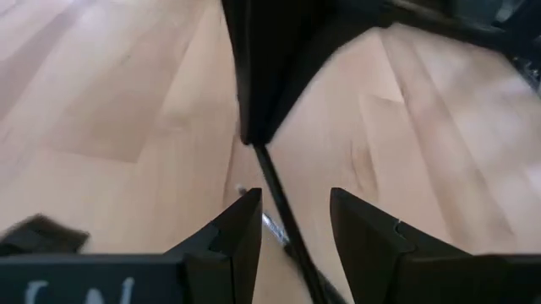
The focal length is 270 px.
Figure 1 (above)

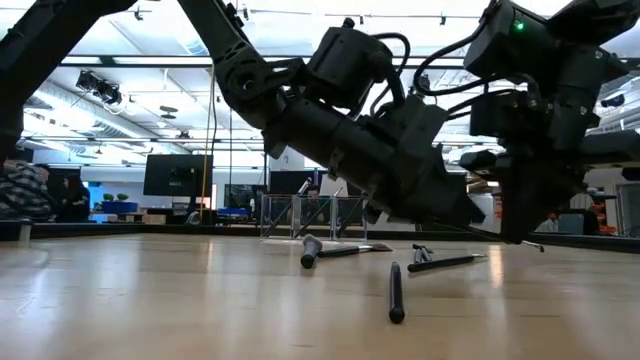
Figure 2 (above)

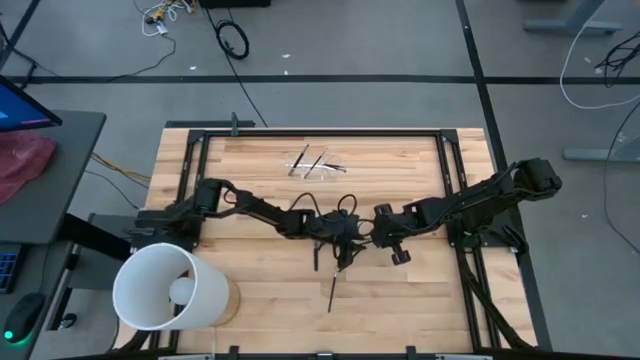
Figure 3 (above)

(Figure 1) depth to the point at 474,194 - 7.3 in
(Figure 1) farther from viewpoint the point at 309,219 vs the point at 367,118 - The point at 367,118
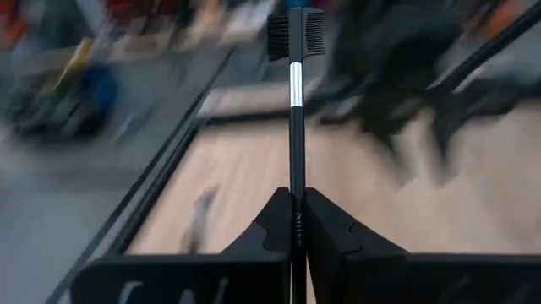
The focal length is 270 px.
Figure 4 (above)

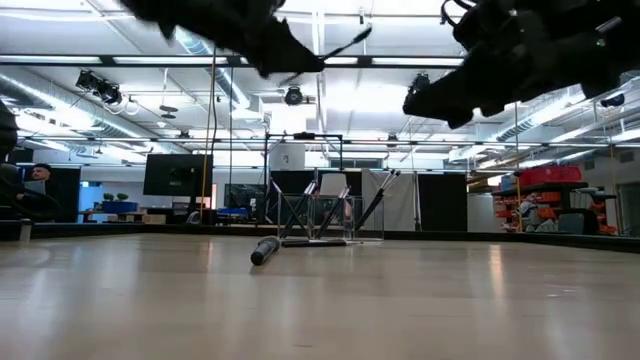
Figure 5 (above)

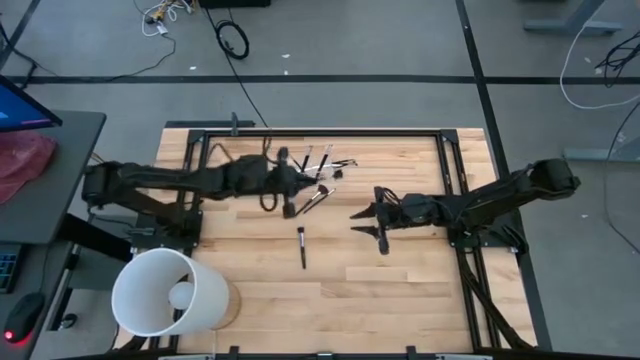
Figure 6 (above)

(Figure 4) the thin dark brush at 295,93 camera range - 4.2 in
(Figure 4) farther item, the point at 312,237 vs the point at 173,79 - The point at 173,79
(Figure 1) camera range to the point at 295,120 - 7.3 in
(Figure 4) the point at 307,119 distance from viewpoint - 23.0 in
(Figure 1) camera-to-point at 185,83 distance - 7.1 in
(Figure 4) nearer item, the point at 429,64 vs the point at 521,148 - The point at 429,64
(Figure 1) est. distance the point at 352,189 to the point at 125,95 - 5.8 in
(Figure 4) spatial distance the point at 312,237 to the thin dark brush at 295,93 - 2.2 in
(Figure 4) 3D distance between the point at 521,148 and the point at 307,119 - 14.0 in
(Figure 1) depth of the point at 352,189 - 6.3 in
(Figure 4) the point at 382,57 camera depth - 9.5 in
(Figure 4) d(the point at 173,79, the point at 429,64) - 132.9 in
